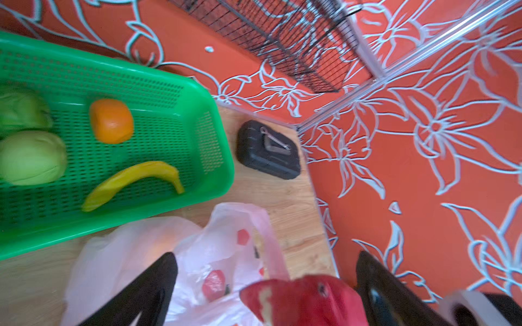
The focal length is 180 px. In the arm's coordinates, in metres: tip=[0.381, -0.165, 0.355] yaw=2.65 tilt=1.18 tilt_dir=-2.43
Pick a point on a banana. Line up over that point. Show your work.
Banana: at (156, 169)
Going straight down, the gripper lands at: (130, 277)
Gap right in the picture ≈ -0.020 m, after correcting for the viewing angle (in raw pixels, the point is right of the landing spot)
Gap up in the picture ≈ 0.170 m
Picture right, in the arm's axes = (cos(yaw), sin(yaw)) = (cos(2.65), sin(2.65)) = (-0.882, 0.472)
Picture up, in the arm's axes = (-sin(yaw), cos(yaw)) = (-0.472, -0.882)
Move = gap right * picture right + gap up * picture up = -0.020 * (-0.882, 0.472) + 0.170 * (-0.472, -0.882) = (-0.063, -0.159) m
Target = tip + move = (0.381, -0.165) + (-0.063, -0.159) = (0.318, -0.324) m
Length of the move = sqrt((-0.063)^2 + (-0.159)^2) = 0.171 m
Already lined up (within 0.02 m)? 0.171 >= 0.02, so no
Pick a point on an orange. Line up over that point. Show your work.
Orange: at (109, 112)
Going straight down, the gripper lands at: (130, 277)
Gap right in the picture ≈ -0.118 m
Gap up in the picture ≈ 0.221 m
Picture right, in the arm's axes = (cos(yaw), sin(yaw)) = (cos(2.65), sin(2.65)) = (-0.882, 0.472)
Picture up, in the arm's axes = (-sin(yaw), cos(yaw)) = (-0.472, -0.882)
Move = gap right * picture right + gap up * picture up = -0.118 * (-0.882, 0.472) + 0.221 * (-0.472, -0.882) = (0.000, -0.251) m
Target = tip + move = (0.381, -0.165) + (0.000, -0.251) = (0.381, -0.416) m
Length of the move = sqrt(0.000^2 + (-0.251)^2) = 0.251 m
Already lined up (within 0.02 m)? 0.251 >= 0.02, so no
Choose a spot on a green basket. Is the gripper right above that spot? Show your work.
Green basket: at (178, 136)
Going straight down, the gripper lands at: (130, 277)
Gap right in the picture ≈ 0.006 m
Gap up in the picture ≈ 0.279 m
Picture right, in the arm's axes = (cos(yaw), sin(yaw)) = (cos(2.65), sin(2.65)) = (-0.882, 0.472)
Picture up, in the arm's axes = (-sin(yaw), cos(yaw)) = (-0.472, -0.882)
Move = gap right * picture right + gap up * picture up = 0.006 * (-0.882, 0.472) + 0.279 * (-0.472, -0.882) = (-0.137, -0.243) m
Target = tip + move = (0.381, -0.165) + (-0.137, -0.243) = (0.244, -0.408) m
Length of the move = sqrt((-0.137)^2 + (-0.243)^2) = 0.279 m
Lined up (within 0.02 m)? 0.279 >= 0.02, so no
